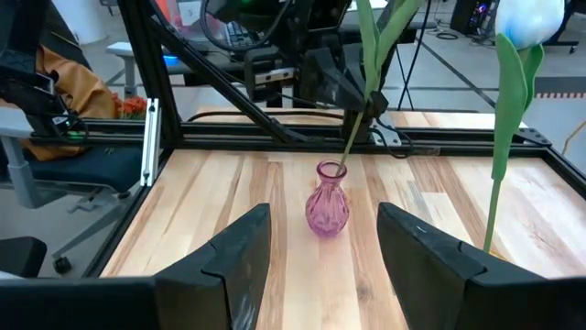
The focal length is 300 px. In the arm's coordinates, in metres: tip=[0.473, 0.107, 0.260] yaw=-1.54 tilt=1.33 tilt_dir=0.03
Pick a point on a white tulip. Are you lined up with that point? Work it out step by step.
White tulip: at (529, 18)
Spot straight below the gripper: below the image
Gap right in the image: about 0.123 m
Gap up in the image: about 0.108 m
Image right, in the arm's axes = (cos(yaw), sin(yaw)) = (cos(-1.54), sin(-1.54)) = (0.031, -1.000)
Image up, in the arm's axes = (-sin(yaw), cos(yaw)) = (1.000, 0.031)
Move = gap right * image right + gap up * image up = 0.123 * (0.031, -1.000) + 0.108 * (1.000, 0.031) = (0.112, -0.120) m
Target = tip + move = (0.473, 0.107) + (0.112, -0.120) = (0.585, -0.013) m
Length of the move = sqrt(0.112^2 + (-0.120)^2) = 0.164 m
Lined up (within 0.02 m)? 0.164 >= 0.02, so no
